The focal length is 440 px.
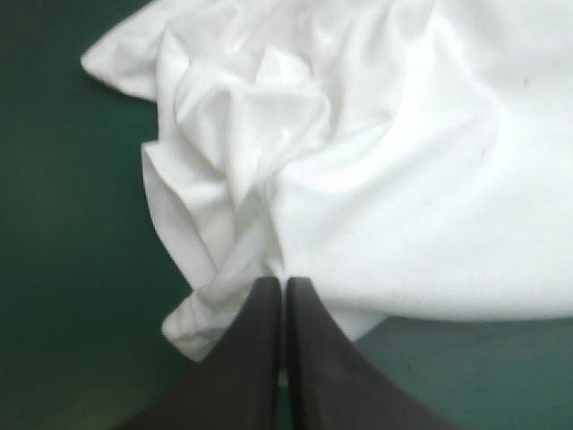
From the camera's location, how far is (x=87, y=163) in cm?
26.1

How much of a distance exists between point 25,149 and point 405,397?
26.8 centimetres

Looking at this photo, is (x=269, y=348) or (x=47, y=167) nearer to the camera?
(x=269, y=348)

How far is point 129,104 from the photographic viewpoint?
0.271m

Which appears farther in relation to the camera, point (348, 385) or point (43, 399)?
point (43, 399)

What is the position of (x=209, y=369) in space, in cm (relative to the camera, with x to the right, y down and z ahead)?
(-1.2, 3.0, 7.5)

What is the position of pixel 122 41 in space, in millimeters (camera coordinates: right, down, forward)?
(-96, -90, 267)

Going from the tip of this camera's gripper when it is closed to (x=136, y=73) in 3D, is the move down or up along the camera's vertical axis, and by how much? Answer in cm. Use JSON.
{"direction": "up", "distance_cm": 10.2}

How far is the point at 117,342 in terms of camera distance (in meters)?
0.229

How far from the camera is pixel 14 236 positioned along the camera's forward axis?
25.0 cm

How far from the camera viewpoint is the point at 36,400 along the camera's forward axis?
223mm

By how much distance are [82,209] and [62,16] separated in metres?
0.134

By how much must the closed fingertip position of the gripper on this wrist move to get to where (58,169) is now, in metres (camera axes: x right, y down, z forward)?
(-0.132, -0.045, 0.141)

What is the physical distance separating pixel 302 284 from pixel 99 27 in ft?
0.828

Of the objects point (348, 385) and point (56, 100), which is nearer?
point (348, 385)

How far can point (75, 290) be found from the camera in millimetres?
239

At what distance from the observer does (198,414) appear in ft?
0.202

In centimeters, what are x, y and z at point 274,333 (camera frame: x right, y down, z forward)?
(-0.2, 2.8, 9.0)

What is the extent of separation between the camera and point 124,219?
249 millimetres

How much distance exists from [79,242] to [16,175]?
0.193ft

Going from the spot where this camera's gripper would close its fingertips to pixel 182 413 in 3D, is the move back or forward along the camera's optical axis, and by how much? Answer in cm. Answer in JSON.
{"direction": "back", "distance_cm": 5.8}

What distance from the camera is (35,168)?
0.859ft

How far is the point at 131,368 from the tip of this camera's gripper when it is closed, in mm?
143

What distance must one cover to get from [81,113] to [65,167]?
0.035 m
